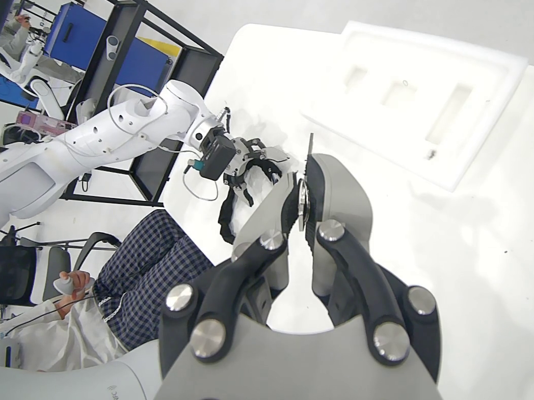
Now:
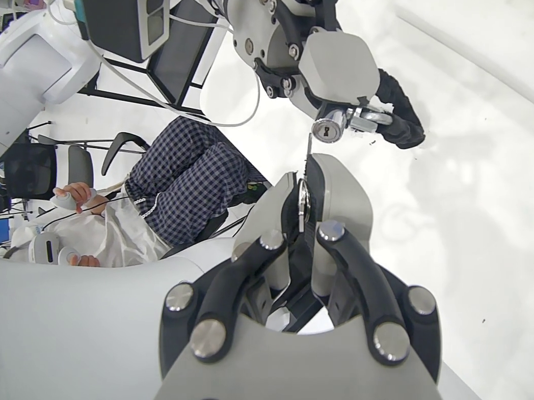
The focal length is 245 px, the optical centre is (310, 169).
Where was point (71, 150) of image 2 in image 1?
[52, 252]
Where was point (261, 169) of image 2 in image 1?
[212, 260]
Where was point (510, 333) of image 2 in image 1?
out of view
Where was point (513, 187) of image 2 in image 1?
[424, 254]
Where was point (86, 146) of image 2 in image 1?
[68, 246]
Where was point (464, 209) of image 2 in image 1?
hidden
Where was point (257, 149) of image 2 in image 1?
[209, 241]
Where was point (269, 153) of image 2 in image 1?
[219, 244]
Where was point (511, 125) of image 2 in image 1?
[410, 198]
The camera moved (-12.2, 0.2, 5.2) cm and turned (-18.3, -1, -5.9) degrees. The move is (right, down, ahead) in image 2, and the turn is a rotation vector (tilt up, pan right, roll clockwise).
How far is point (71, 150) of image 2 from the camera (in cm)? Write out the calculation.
In image 1: (52, 252)
Lens distortion: too large to triangulate
Depth by eye ~ 171.3 cm
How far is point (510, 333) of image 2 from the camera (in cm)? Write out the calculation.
In image 1: out of view, so can't triangulate
Depth by eye ~ 34.0 cm
